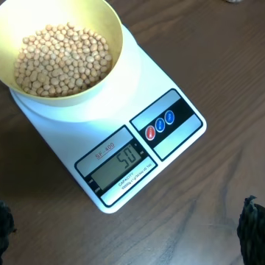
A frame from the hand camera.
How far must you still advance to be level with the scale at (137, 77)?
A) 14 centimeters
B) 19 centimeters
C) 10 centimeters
B
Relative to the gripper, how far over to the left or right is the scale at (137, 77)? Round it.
1 centimeter to the right
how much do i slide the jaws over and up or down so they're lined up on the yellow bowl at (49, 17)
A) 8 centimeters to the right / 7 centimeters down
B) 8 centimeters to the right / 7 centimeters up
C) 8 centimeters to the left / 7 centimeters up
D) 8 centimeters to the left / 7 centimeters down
C
